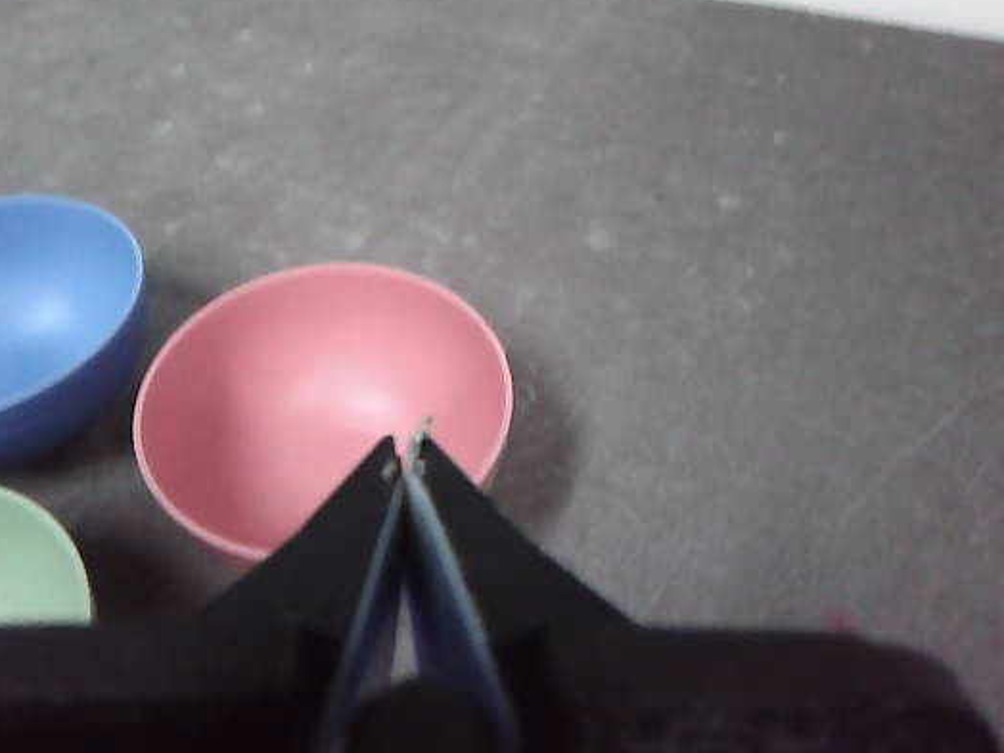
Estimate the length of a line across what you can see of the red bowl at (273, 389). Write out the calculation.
Actual size: about 14.9 cm
Edge pixels: (138, 461), (495, 339)
Size in the image = sqrt((495 - 138)^2 + (461 - 339)^2) = 377 px
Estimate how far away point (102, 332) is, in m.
0.448
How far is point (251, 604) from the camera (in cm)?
8.2
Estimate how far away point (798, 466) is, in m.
0.394
